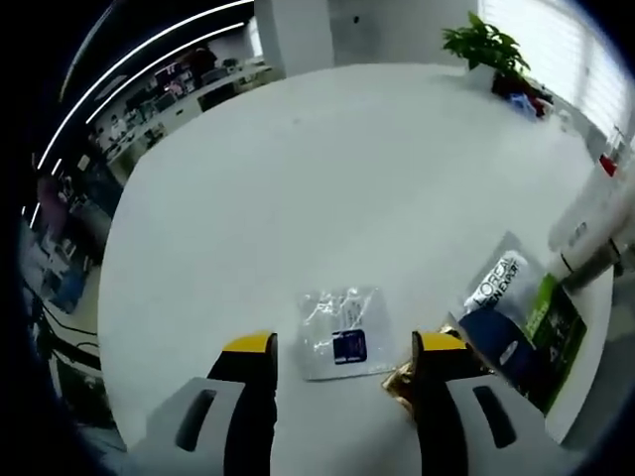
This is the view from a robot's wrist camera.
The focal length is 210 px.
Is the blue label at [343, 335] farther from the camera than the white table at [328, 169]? no
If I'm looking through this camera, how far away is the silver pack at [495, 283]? 137 millimeters
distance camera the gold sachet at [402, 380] 111 millimeters
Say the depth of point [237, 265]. 171 millimeters
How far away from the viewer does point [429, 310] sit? 135 millimeters
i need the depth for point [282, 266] 167 millimeters
